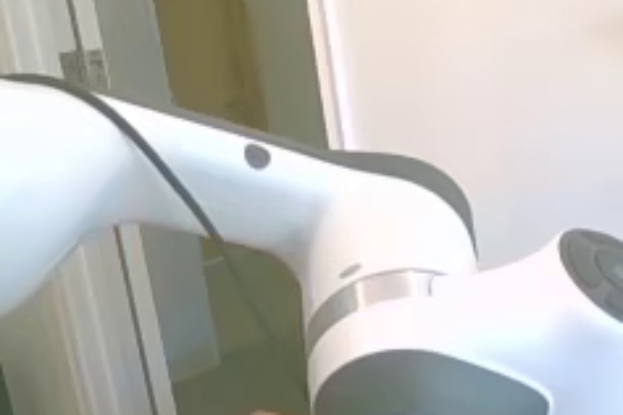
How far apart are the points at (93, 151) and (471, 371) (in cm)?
19.0
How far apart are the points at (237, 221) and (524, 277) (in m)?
0.154
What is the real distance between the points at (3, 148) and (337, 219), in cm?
18.3
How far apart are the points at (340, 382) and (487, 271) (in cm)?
8.7
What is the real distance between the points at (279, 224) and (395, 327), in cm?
11.0
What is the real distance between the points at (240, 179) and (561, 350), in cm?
17.9
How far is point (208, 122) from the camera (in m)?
0.514
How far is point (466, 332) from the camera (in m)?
0.471
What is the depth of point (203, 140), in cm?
50.2
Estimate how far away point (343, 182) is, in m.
0.540
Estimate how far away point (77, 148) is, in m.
0.428
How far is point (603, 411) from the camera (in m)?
0.497
